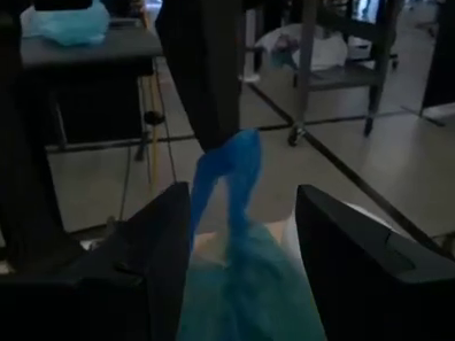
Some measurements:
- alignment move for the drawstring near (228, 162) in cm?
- The offset is 0.3 cm left and 1.0 cm up.
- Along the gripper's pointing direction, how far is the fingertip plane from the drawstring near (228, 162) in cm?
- Close to 0.6 cm.
